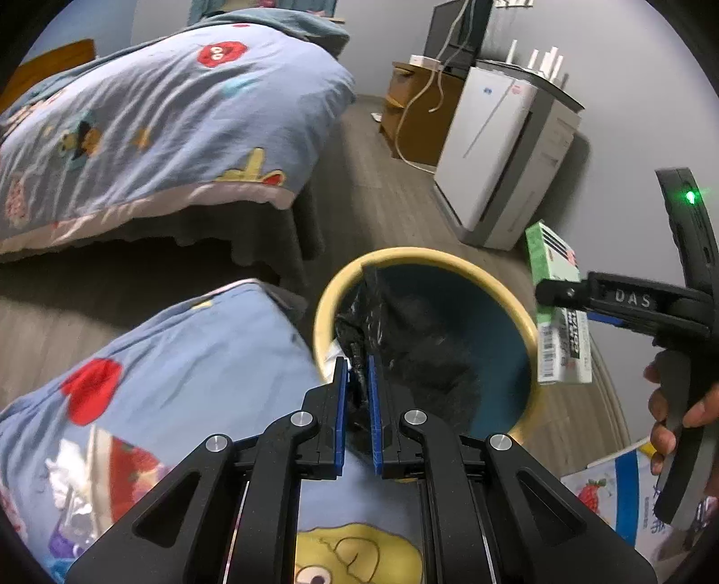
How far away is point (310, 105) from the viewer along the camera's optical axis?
0.247 meters

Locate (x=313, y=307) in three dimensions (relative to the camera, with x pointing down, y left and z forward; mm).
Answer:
(21, 96, 575)

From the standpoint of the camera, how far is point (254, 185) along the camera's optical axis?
249 millimetres

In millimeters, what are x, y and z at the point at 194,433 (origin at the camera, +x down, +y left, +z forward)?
(116, 139, 182)

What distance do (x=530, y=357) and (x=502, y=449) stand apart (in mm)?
267

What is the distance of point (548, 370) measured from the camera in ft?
0.499

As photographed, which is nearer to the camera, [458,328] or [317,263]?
[458,328]

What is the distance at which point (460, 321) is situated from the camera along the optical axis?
1.242ft

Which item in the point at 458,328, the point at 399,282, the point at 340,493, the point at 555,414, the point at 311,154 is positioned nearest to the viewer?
the point at 340,493

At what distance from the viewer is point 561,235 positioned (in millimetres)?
704

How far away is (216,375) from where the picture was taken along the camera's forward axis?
21.8cm

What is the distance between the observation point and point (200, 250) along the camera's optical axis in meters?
0.616

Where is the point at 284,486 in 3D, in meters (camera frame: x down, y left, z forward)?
(0.044, 0.017, 0.051)

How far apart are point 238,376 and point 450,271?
275 millimetres

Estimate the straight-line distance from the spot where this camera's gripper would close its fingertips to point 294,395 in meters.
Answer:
0.119

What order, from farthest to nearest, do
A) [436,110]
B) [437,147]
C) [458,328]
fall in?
1. [437,147]
2. [436,110]
3. [458,328]

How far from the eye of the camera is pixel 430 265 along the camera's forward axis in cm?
34.1

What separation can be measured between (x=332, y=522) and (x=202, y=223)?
0.461 m

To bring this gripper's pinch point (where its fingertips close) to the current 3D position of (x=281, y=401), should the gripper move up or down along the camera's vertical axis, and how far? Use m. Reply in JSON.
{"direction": "down", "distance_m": 0.055}

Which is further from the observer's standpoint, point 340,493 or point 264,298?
point 264,298

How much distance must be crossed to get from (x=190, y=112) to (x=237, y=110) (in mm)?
89

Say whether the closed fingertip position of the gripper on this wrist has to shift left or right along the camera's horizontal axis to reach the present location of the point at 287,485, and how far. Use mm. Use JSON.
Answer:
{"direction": "left", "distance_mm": 17}

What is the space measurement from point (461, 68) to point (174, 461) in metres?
1.534

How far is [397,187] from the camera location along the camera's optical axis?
102.0 centimetres

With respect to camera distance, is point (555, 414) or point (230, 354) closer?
point (230, 354)

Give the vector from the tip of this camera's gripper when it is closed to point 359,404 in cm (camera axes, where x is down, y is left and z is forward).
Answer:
(1.2, 0.0, -1.6)

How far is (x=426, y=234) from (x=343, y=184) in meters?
0.363
